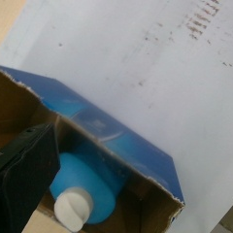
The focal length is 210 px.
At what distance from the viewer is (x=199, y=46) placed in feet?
1.13

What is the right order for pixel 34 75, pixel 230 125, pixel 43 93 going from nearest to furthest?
1. pixel 43 93
2. pixel 34 75
3. pixel 230 125

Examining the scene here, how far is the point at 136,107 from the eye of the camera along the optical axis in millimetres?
364

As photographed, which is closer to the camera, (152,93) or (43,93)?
(43,93)

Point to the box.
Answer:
(130, 146)

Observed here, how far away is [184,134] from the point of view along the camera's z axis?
0.36 m

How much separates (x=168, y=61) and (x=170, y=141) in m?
0.14

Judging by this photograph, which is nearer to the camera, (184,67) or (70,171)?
(70,171)

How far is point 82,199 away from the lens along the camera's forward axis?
0.19 metres

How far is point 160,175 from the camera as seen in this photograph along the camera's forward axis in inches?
9.14

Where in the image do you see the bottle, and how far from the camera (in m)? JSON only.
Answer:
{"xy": [86, 186], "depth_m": 0.211}

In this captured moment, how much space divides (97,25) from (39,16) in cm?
10.4

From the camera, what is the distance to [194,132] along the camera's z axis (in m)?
0.35

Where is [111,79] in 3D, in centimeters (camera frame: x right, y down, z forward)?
(-0.8, -6.5, 36.6)

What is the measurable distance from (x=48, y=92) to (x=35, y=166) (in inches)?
7.62

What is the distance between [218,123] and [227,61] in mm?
106

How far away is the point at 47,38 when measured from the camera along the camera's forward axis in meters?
0.38

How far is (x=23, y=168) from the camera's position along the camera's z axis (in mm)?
72

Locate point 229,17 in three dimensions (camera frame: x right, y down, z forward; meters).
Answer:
(0.189, -0.166, 0.337)
